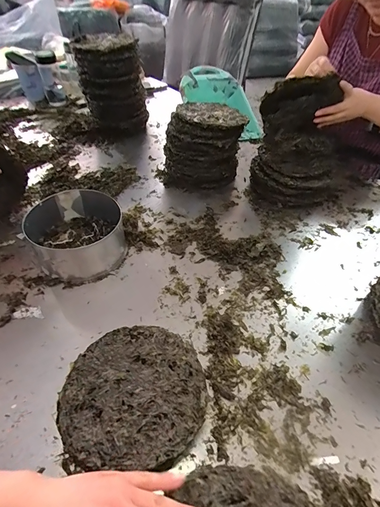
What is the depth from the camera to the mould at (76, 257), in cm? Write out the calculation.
Opposite edges: (23, 234), (124, 234)
Real size across the line of sight ≈ 21.1 cm
Size in pixels = 124 − 23 = 101 px
Focal length ≈ 300 px
Distance from the camera = focal length × real size / size in pixels = 300 × 21.1 / 101 = 62.7 cm
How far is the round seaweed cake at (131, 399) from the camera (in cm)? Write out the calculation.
Opposite edges: (56, 402), (207, 402)
Real size across the line of sight ≈ 21.6 cm
Size in pixels = 207 − 56 = 151 px
Distance from the camera = focal length × real size / size in pixels = 300 × 21.6 / 151 = 42.9 cm
